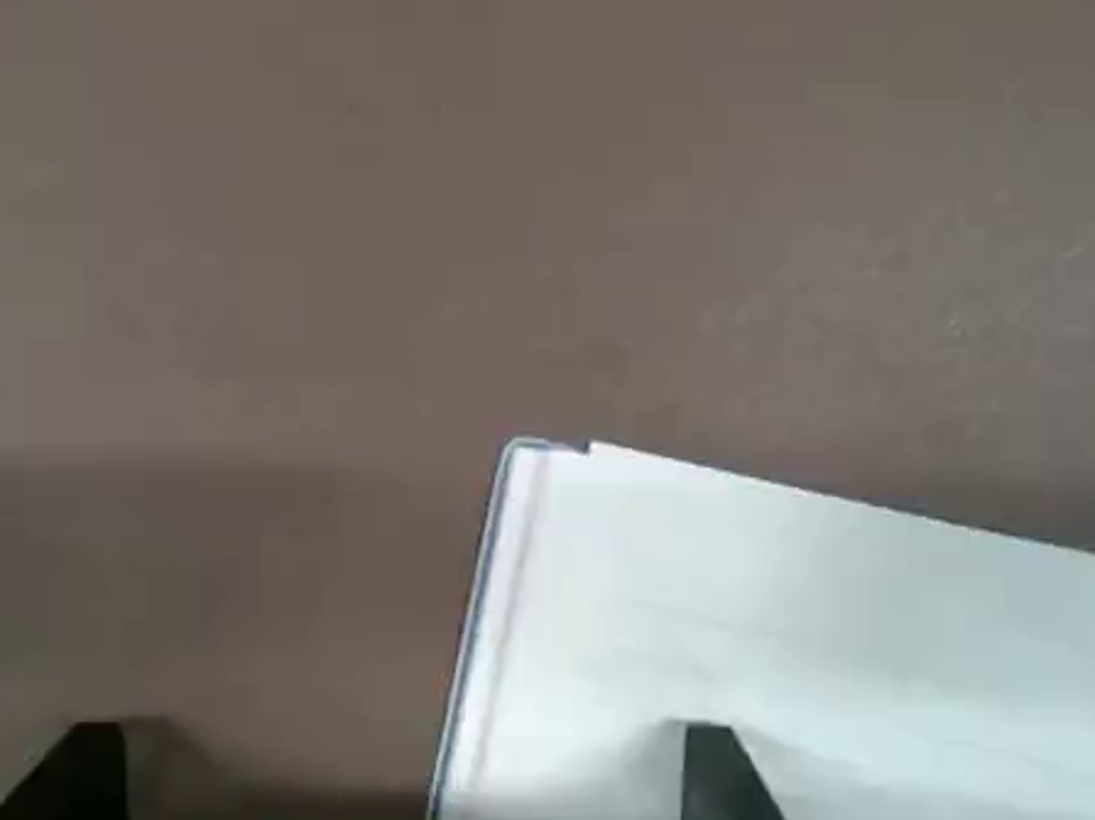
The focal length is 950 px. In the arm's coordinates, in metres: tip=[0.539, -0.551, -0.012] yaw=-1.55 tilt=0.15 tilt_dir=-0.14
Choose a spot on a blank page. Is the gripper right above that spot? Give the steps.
Blank page: pixel (998, 711)
Where the gripper would land: (409, 740)
Error right in the image ~ 0.086 m
Error up in the image ~ 0.008 m
Image right, in the arm's axes = (cos(yaw), sin(yaw)) = (cos(-1.55), sin(-1.55)) = (0.021, -1.000)
Image up, in the arm's axes = (-sin(yaw), cos(yaw)) = (1.000, 0.021)
Move = error right * image right + error up * image up = 0.086 * (0.021, -1.000) + 0.008 * (1.000, 0.021) = (0.010, -0.086) m
New position = tip + move = (0.539, -0.551) + (0.010, -0.086) = (0.549, -0.637) m
Length of the move = sqrt(0.010**2 + (-0.086)**2) = 0.087 m
Lined up (within 0.02 m)? 0.087 >= 0.02, so no
